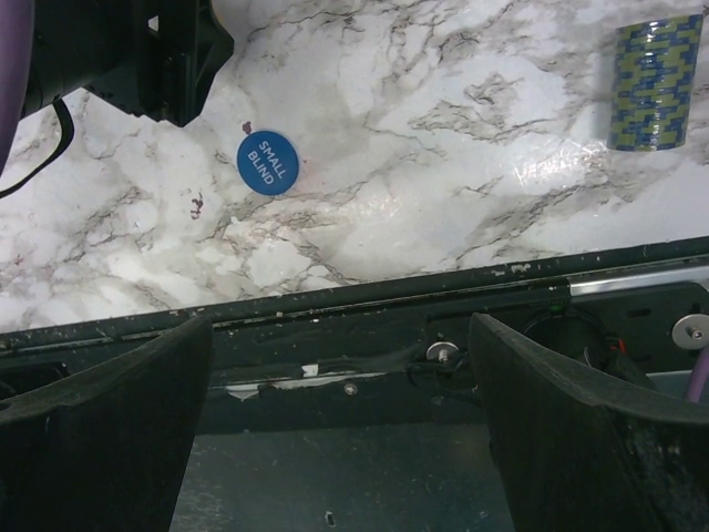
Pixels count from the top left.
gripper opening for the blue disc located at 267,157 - 1.9 inches
